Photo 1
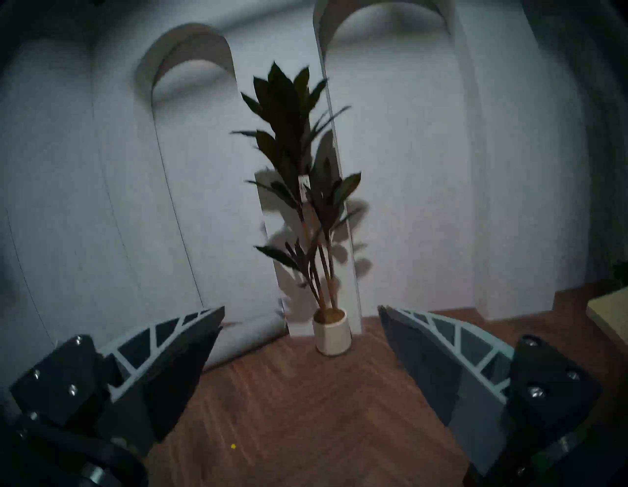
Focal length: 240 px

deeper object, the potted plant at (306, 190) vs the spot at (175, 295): spot at (175, 295)
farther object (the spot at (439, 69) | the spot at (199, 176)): spot at (199, 176)
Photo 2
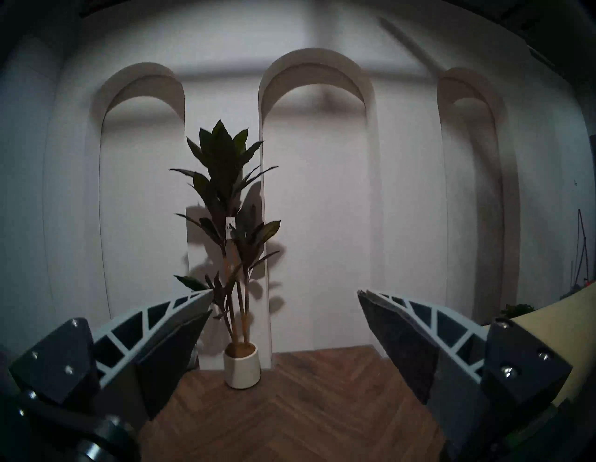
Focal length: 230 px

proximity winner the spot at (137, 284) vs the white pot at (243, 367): white pot at (243, 367)
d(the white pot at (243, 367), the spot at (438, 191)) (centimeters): 172
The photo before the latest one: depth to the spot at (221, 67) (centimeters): 142
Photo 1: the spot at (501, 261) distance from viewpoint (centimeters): 127
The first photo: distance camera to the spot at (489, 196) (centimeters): 120
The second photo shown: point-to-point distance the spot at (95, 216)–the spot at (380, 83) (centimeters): 228
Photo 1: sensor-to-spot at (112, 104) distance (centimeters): 142
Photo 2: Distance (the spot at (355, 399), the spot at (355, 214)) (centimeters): 118
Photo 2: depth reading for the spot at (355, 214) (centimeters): 167
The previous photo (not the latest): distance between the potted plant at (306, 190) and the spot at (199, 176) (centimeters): 92
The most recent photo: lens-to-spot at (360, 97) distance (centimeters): 164
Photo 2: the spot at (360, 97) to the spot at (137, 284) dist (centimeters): 220
